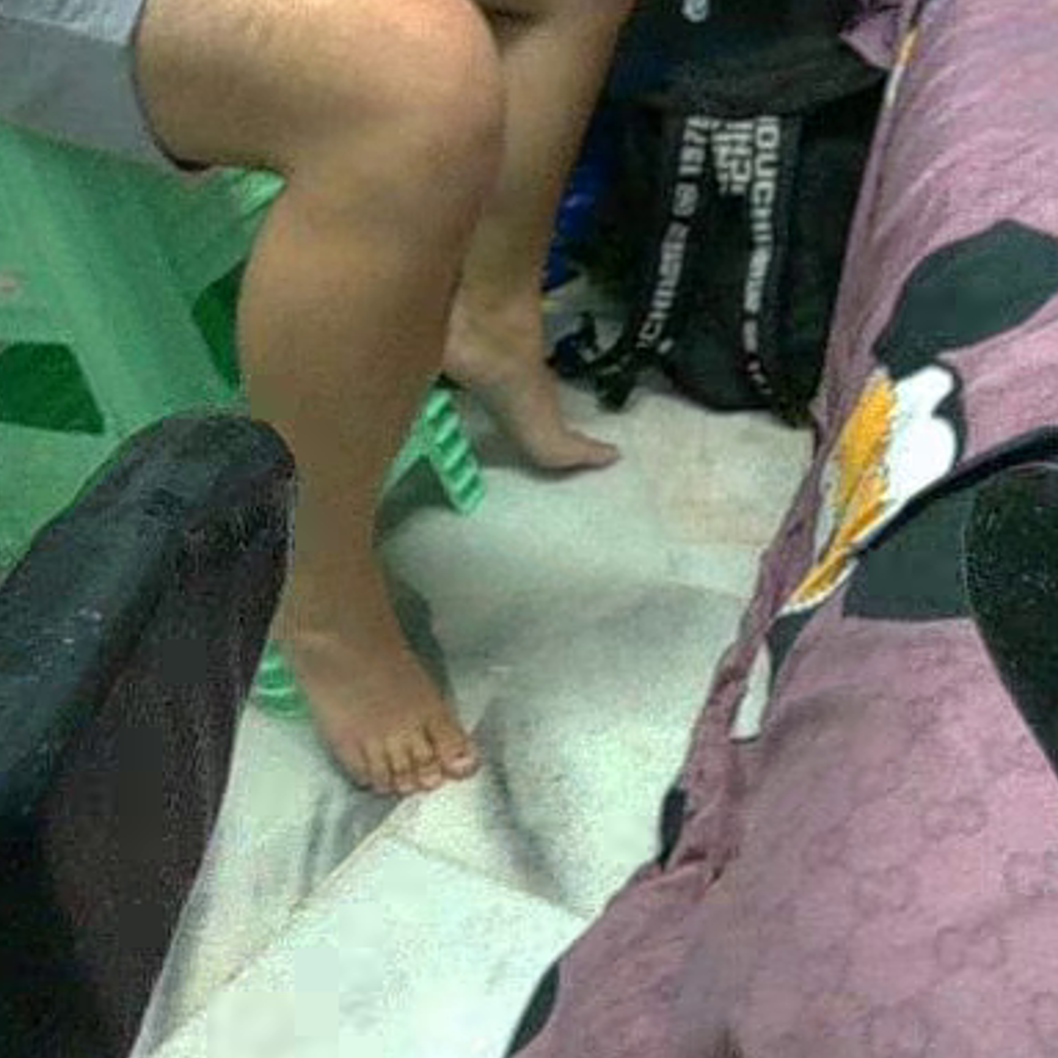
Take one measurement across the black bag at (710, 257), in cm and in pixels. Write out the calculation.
Physical size ≈ 33.2 cm
Edge pixels: (681, 389), (756, 53)
Size in pixels = √((756 - 681)² + (389 - 53)²) = 344 px
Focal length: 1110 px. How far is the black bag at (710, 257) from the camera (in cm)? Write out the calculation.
Depth = focal length × physical size / size in pixels = 1110 × 33.2 / 344 = 107.1 cm
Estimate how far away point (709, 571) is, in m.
0.946
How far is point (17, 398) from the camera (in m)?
0.879
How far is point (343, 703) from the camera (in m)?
0.815
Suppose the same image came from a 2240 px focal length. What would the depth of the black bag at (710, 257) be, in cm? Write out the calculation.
Depth = focal length × physical size / size in pixels = 2240 × 33.2 / 344 = 216.2 cm
